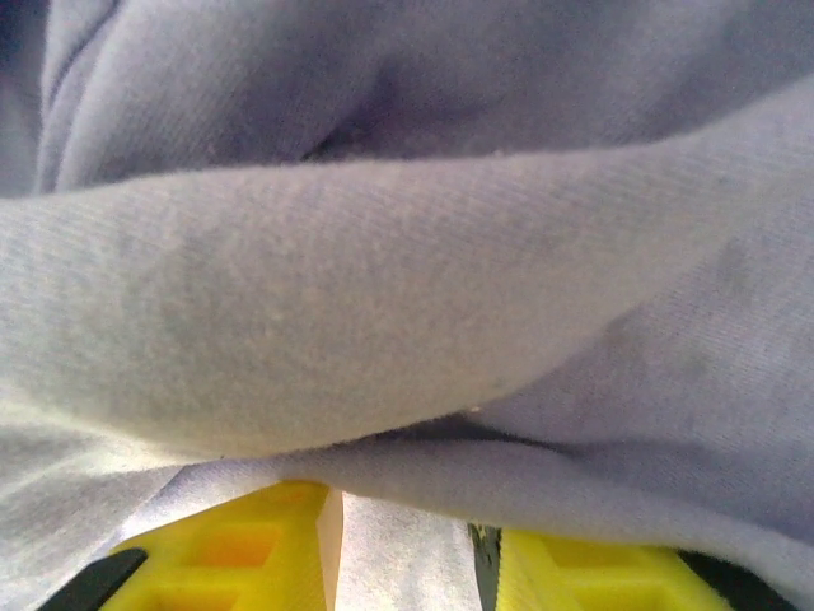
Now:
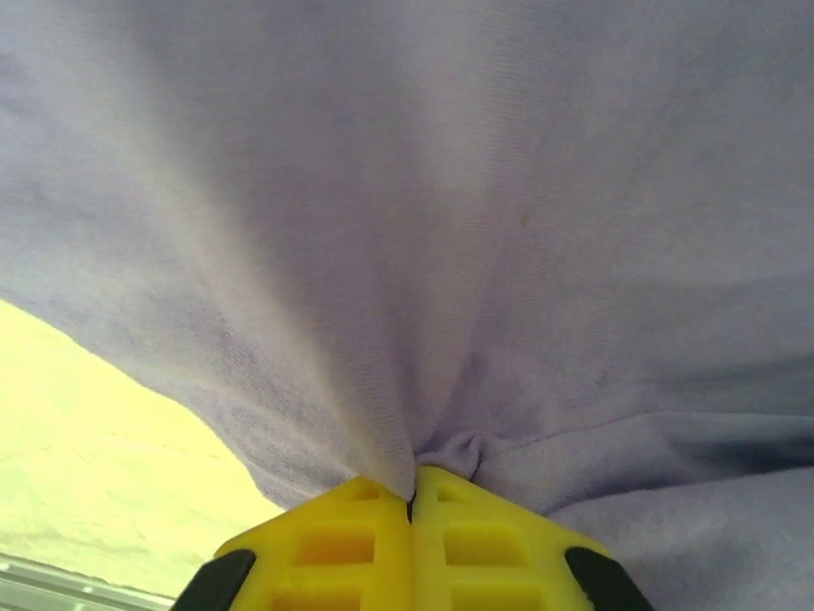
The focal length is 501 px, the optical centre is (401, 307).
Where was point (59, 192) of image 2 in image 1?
out of view
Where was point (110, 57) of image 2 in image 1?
out of view
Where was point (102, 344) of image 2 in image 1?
out of view
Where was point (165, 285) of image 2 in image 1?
out of view
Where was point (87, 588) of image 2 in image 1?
out of view
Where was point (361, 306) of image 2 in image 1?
out of view
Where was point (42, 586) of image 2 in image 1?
out of view
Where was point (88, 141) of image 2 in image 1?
out of view
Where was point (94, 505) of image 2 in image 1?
out of view
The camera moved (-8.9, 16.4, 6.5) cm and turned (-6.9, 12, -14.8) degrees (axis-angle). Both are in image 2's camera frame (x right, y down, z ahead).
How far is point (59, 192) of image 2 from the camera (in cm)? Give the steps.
In image 1: out of view, so can't triangulate
Depth ≈ 12.6 cm
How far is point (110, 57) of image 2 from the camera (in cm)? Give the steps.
In image 1: out of view, so can't triangulate
Depth ≈ 10.9 cm
